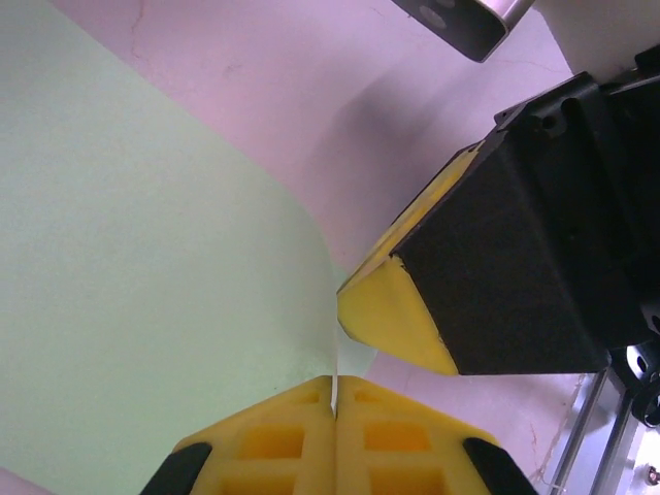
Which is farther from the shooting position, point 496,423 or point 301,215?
point 496,423

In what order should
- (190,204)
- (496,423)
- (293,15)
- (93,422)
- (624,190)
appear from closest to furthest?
(624,190) → (93,422) → (190,204) → (293,15) → (496,423)

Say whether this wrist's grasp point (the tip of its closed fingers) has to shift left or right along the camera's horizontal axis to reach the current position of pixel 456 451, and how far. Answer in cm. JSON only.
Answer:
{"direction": "right", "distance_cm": 1.7}

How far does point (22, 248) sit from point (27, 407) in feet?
0.138

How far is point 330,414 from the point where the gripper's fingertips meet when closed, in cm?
2.1

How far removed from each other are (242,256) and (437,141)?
0.354ft

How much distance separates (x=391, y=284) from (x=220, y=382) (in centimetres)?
6.6

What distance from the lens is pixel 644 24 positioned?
0.083 meters

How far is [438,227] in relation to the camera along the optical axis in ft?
0.315

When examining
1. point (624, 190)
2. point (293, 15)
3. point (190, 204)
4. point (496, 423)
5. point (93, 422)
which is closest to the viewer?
point (624, 190)

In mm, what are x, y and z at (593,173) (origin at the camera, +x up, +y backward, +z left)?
(16, -89, -58)

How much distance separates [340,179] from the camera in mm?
160

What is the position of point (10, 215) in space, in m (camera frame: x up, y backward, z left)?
(0.009, -0.108, 0.086)

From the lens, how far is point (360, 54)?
6.81 inches

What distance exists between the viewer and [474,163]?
0.097 metres

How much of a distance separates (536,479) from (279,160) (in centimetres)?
19.0

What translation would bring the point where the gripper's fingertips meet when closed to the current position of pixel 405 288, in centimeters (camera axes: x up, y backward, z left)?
(2.5, -0.8, -1.7)

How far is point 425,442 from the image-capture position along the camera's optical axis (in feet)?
0.217

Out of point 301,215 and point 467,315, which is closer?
point 467,315

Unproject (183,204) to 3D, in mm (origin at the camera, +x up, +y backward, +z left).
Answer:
(14, -130, 47)

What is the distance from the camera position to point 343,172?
16.1 cm

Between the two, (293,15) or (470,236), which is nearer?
(470,236)

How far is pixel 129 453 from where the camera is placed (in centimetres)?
11.4

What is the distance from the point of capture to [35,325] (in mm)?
108

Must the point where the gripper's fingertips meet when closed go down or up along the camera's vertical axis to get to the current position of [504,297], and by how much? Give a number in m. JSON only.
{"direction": "up", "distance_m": 0.023}

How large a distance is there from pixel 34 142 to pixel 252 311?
80mm

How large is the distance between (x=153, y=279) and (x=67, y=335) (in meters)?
0.026
